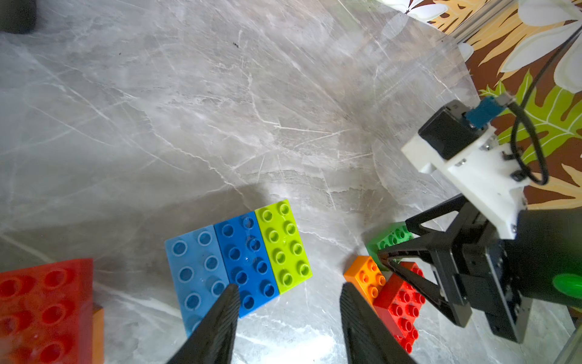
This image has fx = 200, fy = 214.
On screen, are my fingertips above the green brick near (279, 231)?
No
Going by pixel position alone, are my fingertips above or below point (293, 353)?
Above
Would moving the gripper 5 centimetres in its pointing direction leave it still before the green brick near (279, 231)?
Yes
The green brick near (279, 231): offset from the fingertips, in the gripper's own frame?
0.8 centimetres to the left; 2.3 centimetres down; 6.9 centimetres forward
